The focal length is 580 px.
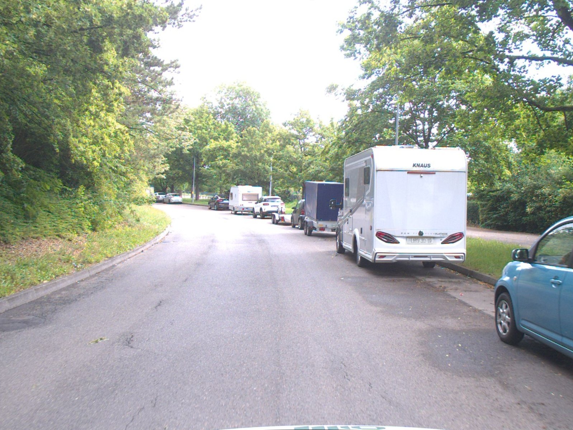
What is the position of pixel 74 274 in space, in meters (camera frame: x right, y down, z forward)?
(-4.19, 1.12, 11.65)

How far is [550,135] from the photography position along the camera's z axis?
16.8m

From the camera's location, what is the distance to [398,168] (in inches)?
500

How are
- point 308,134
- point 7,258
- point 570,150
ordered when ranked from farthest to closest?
point 308,134 → point 570,150 → point 7,258

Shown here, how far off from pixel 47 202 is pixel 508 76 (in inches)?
540

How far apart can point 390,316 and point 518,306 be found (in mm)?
2056

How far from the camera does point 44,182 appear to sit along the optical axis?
14.9 metres

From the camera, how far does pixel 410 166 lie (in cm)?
1272

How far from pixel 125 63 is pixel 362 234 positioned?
22.0 ft

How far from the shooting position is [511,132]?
19793mm

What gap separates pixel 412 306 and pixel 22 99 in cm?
964

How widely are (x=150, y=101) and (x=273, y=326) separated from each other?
22187 mm

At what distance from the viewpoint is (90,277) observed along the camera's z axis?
12305mm

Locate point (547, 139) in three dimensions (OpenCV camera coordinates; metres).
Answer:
(7.54, -2.07, 16.41)

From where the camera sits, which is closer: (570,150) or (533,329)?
(533,329)

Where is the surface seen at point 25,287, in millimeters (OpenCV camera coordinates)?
(-4289, 1135, 9722)

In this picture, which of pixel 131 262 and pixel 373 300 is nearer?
pixel 373 300

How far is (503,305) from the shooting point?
22.4ft

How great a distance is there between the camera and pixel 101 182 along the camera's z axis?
71.1ft

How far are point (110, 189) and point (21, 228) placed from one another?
817 cm

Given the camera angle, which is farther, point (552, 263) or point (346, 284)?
point (346, 284)

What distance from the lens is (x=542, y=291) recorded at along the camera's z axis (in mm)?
5830

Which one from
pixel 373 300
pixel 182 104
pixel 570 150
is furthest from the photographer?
pixel 182 104
